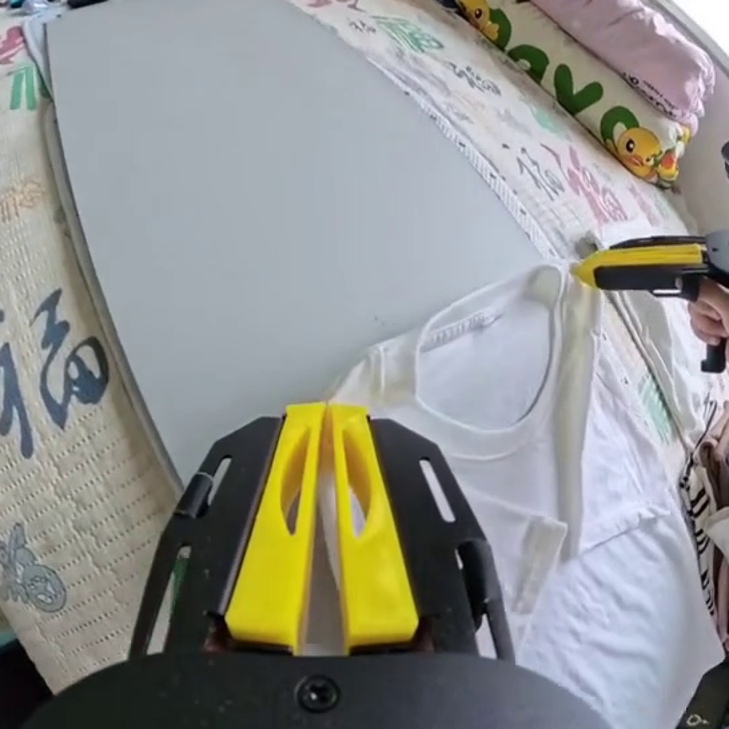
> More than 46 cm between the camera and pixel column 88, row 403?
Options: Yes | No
No
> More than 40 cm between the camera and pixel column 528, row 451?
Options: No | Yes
No
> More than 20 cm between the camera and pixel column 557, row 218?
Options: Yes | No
Yes
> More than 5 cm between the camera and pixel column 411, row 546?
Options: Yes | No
Yes
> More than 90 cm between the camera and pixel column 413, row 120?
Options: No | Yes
No
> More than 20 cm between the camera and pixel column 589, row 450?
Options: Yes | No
Yes
